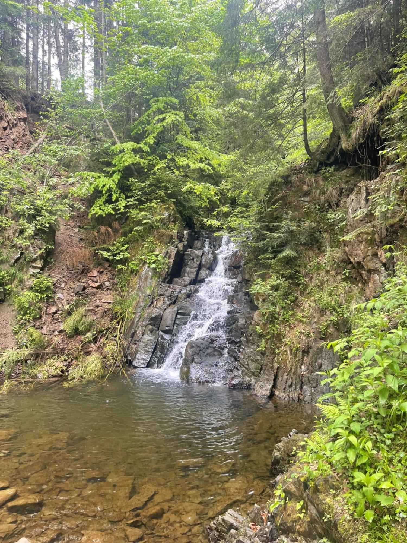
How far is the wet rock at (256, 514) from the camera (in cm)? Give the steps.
Opposite edges: (255, 503), (255, 524)
Actual size ~ 23.3 cm
Size in the image = 524 - 503 = 21 px
Focal length ~ 280 px
Depth = focal length * actual size / size in the image = 280 * 23.3 / 21 = 310.7 cm
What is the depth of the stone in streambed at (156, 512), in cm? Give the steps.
Opposite edges: (140, 515), (168, 508)
Actual size ~ 37.7 cm
Size in the image = sqrt((168 - 140)**2 + (515 - 508)**2) = 29 px
Depth = focal length * actual size / size in the image = 280 * 37.7 / 29 = 364.0 cm
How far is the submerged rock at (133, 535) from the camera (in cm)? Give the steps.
Opposite edges: (125, 533), (143, 533)
Actual size ~ 21.3 cm
Size in the image = 143 - 125 = 18 px
Depth = focal length * actual size / size in the image = 280 * 21.3 / 18 = 331.3 cm
